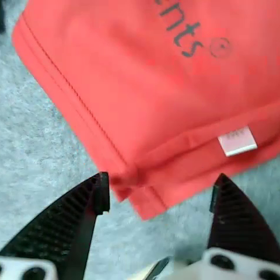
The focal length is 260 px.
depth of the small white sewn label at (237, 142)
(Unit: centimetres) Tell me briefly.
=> Roughly 15.3 centimeters.
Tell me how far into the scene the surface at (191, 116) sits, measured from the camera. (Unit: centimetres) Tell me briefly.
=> Somewhere near 15.2 centimeters.
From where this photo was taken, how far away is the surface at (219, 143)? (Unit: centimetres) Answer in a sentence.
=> Its depth is about 15.4 centimeters.
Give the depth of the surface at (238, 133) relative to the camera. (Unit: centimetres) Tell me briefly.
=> Looks like 15.3 centimeters.
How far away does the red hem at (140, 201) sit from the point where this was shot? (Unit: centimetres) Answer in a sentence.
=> It's roughly 17.3 centimeters from the lens.
